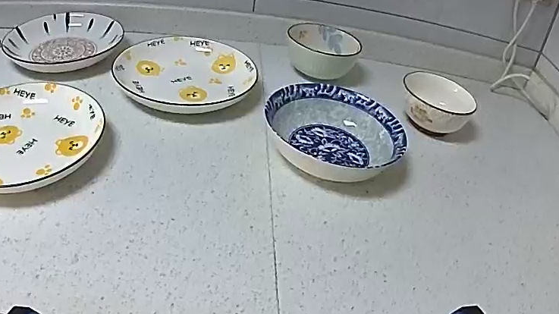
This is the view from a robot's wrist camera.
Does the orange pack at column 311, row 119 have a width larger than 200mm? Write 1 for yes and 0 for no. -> I don't see any orange pack in this image.
